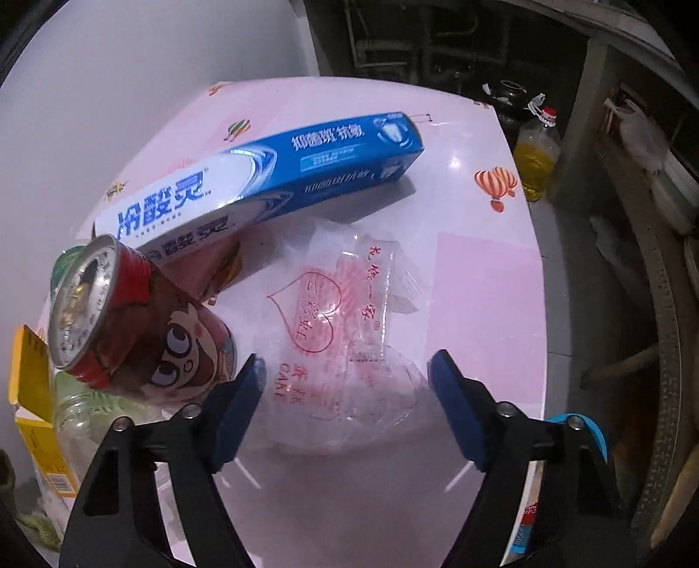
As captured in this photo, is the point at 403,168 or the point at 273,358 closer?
the point at 273,358

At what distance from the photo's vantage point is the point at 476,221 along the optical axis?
6.46 inches

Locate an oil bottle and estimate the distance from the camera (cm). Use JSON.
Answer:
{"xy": [538, 153], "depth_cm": 62.9}

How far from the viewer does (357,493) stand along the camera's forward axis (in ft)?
0.332

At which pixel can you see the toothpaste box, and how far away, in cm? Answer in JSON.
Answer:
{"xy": [262, 175], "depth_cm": 12.2}

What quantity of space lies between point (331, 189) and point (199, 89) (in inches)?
23.88

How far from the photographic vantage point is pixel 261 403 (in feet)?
0.424

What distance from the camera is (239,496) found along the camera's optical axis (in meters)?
0.104

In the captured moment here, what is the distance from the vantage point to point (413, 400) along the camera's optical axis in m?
0.121

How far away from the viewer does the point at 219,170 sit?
11.7 cm

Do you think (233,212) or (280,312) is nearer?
(233,212)

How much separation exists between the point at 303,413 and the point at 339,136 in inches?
5.95

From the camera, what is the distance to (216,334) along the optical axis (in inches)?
4.88

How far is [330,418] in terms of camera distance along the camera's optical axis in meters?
0.122

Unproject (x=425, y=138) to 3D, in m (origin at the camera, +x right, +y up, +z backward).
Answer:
(0.074, 0.140, -0.216)

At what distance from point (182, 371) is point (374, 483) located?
0.102 metres

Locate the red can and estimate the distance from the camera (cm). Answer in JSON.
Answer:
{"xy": [131, 328], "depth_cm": 6.9}

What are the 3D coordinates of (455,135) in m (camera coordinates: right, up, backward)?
(0.107, 0.149, -0.216)

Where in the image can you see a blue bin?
[598, 434]

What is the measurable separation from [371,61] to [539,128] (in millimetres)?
976

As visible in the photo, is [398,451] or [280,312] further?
[280,312]
